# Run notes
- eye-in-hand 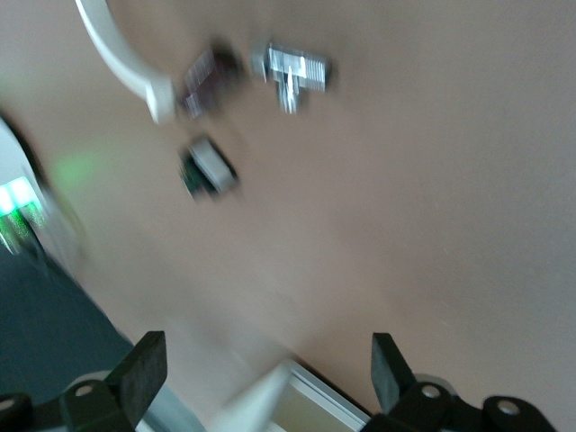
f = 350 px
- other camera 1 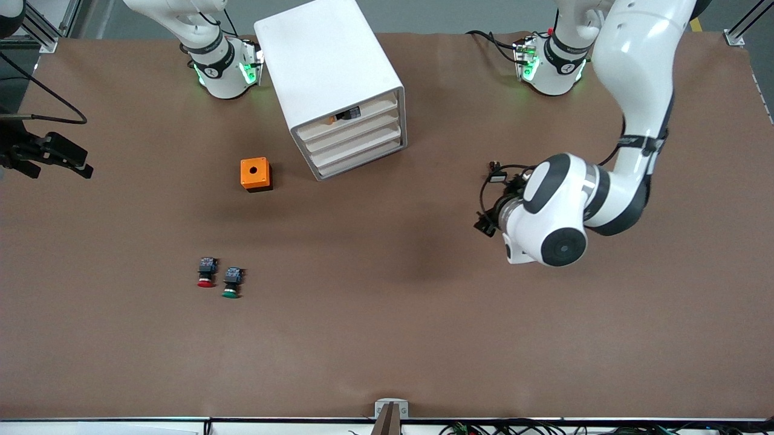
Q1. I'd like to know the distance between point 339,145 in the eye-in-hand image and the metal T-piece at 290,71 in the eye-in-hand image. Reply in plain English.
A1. Best guess: 6.8 cm.

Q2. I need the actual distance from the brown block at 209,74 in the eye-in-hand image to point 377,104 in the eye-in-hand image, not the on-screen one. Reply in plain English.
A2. About 12.9 cm apart.

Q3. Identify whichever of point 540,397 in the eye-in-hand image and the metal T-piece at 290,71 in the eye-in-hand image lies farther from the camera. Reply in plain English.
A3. Point 540,397 in the eye-in-hand image is farther.

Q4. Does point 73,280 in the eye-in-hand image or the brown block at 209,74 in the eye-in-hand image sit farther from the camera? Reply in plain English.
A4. Point 73,280 in the eye-in-hand image lies farther out.

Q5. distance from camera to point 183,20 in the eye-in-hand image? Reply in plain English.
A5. Maybe 27.9 cm.

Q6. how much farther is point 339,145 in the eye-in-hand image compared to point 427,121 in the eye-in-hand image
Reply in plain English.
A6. It's 3.9 cm farther away.

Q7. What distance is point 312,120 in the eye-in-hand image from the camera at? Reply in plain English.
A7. 27.5 cm from the camera.

